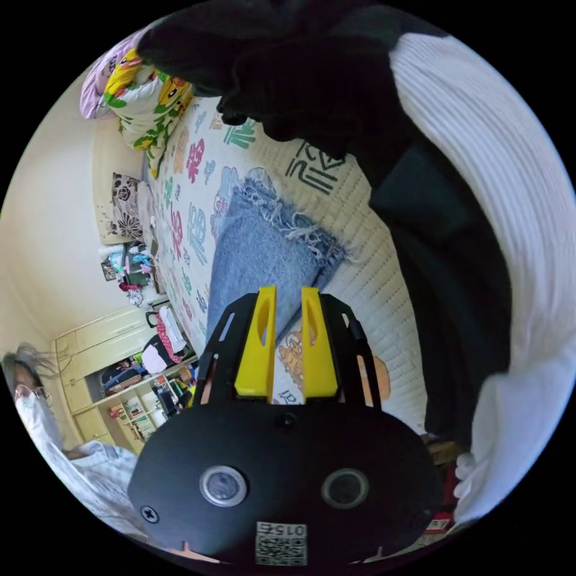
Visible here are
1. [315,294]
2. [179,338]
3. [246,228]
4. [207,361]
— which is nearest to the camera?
[207,361]

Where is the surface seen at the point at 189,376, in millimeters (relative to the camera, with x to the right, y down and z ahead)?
(-1326, 1122, 1862)

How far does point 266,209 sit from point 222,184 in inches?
4.97

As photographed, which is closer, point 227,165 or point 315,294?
point 315,294

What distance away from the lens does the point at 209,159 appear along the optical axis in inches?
9.66

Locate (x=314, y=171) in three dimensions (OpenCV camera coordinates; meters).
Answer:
(0.024, -0.116, 0.140)

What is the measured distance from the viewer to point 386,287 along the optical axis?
0.130 meters

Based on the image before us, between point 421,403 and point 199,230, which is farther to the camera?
point 199,230

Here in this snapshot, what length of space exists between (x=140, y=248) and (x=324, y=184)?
179.5 cm

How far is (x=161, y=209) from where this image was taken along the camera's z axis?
0.597m

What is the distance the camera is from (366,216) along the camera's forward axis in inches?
4.90

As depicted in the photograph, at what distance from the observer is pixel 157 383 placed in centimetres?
161.2

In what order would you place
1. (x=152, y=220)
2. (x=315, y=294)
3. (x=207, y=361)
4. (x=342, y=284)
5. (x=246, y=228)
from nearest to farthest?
(x=207, y=361) → (x=315, y=294) → (x=342, y=284) → (x=246, y=228) → (x=152, y=220)

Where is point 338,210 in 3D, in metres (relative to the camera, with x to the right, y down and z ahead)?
(0.043, -0.073, 0.138)

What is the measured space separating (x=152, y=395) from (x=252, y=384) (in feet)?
9.869

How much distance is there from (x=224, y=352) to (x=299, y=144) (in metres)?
0.197

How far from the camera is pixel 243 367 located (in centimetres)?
6.7

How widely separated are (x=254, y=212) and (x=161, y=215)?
75.0cm

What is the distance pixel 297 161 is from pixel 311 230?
3.03 inches

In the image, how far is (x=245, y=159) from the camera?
0.618 ft

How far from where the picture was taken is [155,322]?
1419 millimetres

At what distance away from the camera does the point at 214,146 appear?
22.6cm

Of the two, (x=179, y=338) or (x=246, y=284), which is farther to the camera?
(x=179, y=338)
